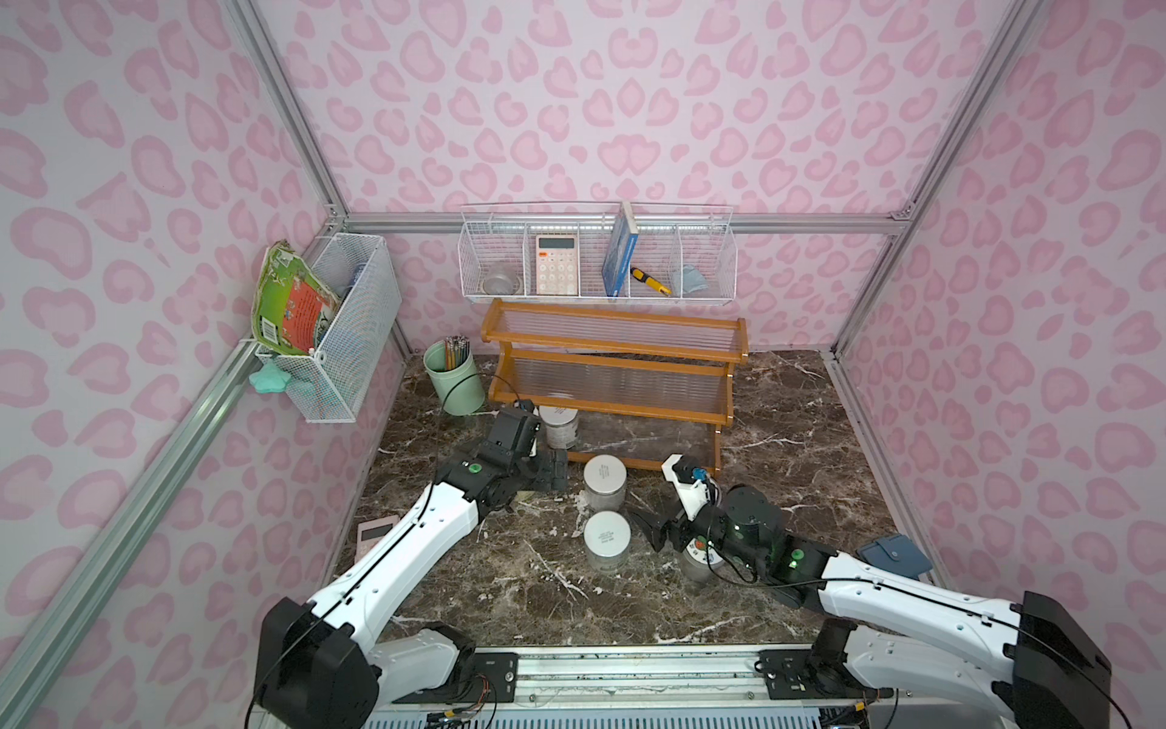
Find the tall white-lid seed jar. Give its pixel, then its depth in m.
(605, 475), 0.881 m
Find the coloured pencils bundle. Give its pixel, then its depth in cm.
(456, 347), 100.9 cm
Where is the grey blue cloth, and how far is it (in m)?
(693, 280), 1.025 m
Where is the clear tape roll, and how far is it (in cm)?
(497, 284), 98.0 cm
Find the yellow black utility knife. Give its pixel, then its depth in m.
(637, 273), 1.000 m
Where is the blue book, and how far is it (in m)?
(621, 250), 0.887 m
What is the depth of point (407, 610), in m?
0.823
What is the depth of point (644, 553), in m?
0.885
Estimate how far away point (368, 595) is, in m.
0.431
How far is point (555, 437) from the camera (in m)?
0.987
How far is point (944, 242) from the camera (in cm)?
90.7
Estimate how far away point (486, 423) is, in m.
1.091
